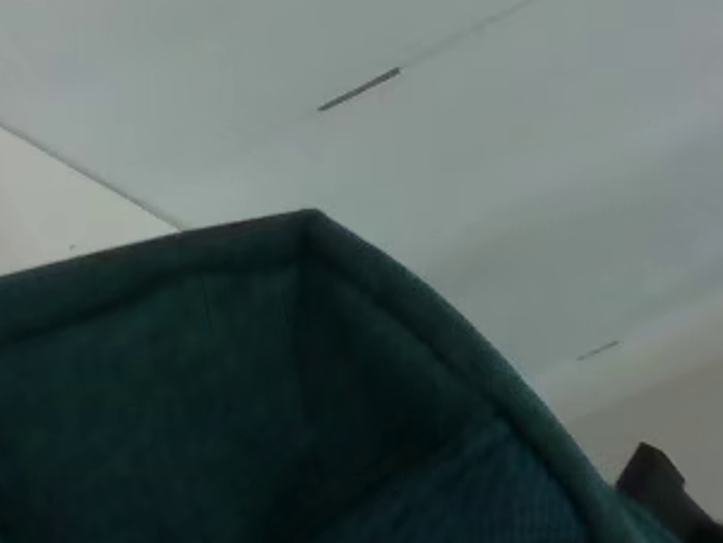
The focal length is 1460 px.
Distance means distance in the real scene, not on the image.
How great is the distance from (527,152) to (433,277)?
16.9 cm

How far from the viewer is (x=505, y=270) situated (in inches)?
39.05

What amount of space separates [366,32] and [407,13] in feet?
0.06

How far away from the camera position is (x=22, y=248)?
1.857 feet

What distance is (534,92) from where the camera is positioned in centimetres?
73.9

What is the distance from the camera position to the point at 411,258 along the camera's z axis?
0.91 m

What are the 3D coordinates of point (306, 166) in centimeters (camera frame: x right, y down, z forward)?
(-2.8, -5.2, 72.8)

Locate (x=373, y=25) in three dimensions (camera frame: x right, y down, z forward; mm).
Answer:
(5, -105, 617)

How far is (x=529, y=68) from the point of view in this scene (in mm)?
711

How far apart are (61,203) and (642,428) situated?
3.266ft

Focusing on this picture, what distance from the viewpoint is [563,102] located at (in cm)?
76.2

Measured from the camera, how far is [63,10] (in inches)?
20.82

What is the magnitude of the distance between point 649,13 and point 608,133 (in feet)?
0.44

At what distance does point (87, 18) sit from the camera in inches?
21.21

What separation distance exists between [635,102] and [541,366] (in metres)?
0.50

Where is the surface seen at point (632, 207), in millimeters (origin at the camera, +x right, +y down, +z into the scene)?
(178, -42, 960)

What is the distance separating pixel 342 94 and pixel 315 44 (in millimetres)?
55

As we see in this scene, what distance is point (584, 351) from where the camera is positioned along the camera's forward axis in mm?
1266
